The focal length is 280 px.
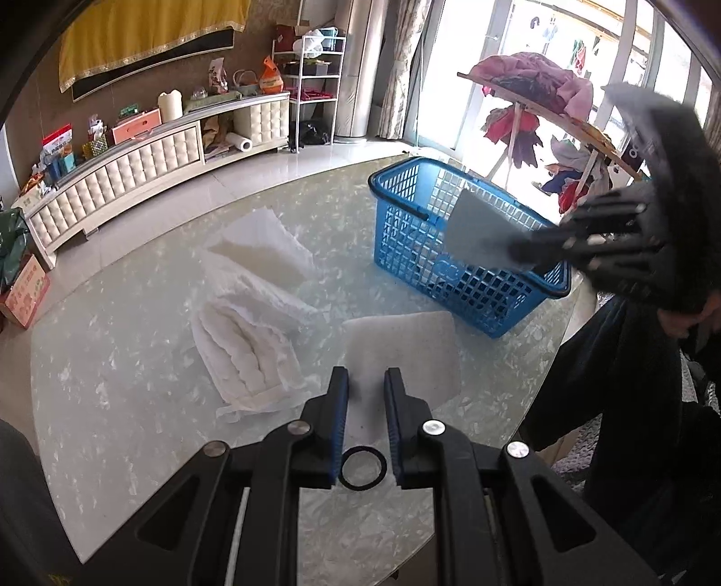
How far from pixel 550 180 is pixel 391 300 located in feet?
2.90

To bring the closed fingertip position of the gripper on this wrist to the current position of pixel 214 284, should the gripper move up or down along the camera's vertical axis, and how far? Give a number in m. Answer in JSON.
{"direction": "up", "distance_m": 0.050}

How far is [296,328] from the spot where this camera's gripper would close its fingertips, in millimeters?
166

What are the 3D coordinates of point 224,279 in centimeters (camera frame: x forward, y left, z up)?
(21.2, 11.8, 2.0)

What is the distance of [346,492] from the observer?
214 mm

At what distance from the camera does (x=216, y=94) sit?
1.03 meters

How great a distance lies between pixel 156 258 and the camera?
35.3 cm

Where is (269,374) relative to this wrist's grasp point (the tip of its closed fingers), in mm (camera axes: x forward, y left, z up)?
(129, 95, -37)

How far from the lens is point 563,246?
128mm

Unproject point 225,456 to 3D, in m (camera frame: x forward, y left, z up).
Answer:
(0.060, 0.038, -0.042)

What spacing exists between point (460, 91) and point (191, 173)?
74.21 inches

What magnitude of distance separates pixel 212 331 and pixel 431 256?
0.27 metres

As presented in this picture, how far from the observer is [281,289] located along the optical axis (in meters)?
0.26

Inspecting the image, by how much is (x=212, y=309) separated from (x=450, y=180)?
386mm

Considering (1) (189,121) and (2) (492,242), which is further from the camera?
(1) (189,121)

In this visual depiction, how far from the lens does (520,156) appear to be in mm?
852

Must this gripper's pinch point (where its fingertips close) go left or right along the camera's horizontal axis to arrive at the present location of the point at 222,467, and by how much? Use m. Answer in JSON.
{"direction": "left", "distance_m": 0.037}

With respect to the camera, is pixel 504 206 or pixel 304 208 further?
pixel 304 208

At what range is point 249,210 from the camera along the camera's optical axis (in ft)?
1.48

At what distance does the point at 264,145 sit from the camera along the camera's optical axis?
1.45 meters

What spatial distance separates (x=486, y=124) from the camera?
82.0cm

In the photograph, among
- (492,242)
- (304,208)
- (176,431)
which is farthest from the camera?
(304,208)

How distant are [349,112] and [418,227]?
186.0 cm

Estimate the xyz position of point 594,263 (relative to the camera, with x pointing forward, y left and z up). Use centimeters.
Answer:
(11.7, -13.3, 2.3)

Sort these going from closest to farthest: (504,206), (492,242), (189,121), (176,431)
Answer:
1. (492,242)
2. (176,431)
3. (504,206)
4. (189,121)

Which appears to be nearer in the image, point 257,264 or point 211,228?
point 257,264

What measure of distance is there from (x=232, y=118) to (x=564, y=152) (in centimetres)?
183.9
